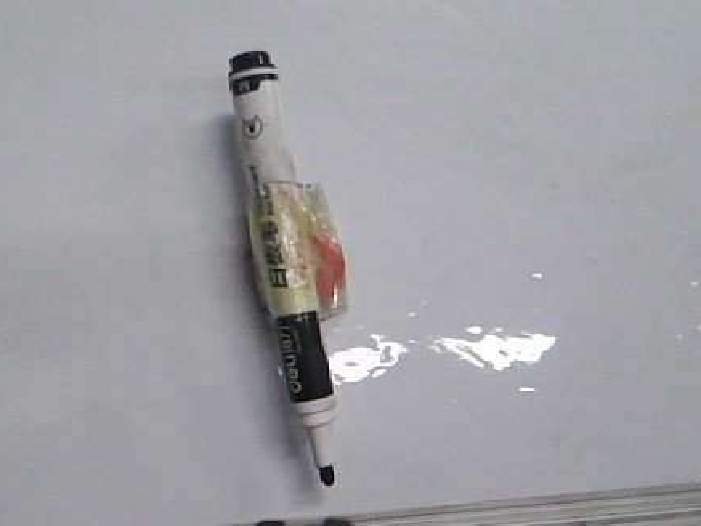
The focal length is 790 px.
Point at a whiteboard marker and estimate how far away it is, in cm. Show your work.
Position in the image: (287, 276)
Edges: (244, 53), (324, 483)
Apparent size = √((324 - 244)² + (483 - 53)²) = 437 px
True size ≈ 13.5 cm
Distance from the camera = focal length × true size / apparent size = 790 × 13.5 / 437 = 24.4 cm
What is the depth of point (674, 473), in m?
0.282
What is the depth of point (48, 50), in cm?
25.7
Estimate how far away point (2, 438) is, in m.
0.262
